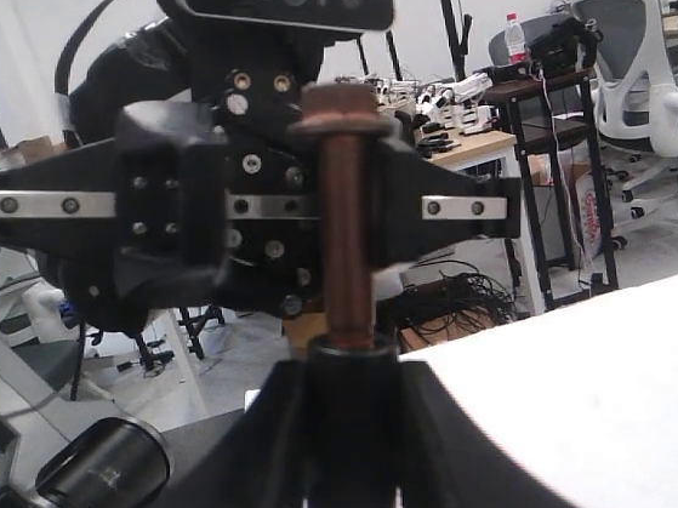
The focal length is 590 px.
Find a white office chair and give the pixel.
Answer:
(654, 86)

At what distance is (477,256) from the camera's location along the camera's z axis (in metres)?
2.739

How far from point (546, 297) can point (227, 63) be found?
204.4cm

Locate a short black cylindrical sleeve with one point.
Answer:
[351,451]

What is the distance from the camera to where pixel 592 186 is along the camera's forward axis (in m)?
2.286

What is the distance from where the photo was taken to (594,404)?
56.8 cm

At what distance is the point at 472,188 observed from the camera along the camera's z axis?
0.188 m

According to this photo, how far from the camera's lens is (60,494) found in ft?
1.314

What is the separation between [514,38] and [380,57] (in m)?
1.443

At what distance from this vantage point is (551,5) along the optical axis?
365.6 cm

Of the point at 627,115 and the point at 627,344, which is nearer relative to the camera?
the point at 627,344

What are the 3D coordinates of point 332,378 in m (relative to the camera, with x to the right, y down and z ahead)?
(-0.001, 0.022, 0.106)

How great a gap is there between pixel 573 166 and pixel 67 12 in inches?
119.70

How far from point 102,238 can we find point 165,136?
4.0 cm

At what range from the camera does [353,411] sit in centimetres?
10.5

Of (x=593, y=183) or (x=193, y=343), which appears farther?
(x=193, y=343)

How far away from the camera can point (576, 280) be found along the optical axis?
2272 mm

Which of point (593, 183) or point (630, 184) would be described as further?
point (630, 184)

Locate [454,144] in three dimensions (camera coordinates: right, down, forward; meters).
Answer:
(0.353, -0.334, 1.802)
